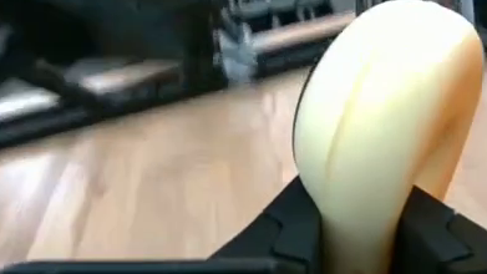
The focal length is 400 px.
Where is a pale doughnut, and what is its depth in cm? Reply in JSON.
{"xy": [390, 96], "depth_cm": 7.5}
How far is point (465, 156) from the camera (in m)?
0.374
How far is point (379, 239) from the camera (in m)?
0.078
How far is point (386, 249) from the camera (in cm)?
8.2
